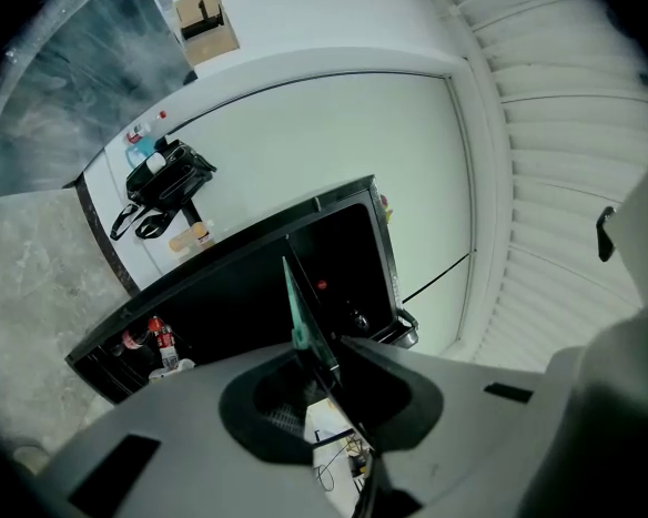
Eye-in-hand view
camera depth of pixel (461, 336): 88 inches
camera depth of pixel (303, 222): 10 inches
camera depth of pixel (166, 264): 23 inches
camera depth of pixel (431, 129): 37 inches
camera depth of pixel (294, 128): 29 inches
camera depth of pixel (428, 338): 73 inches
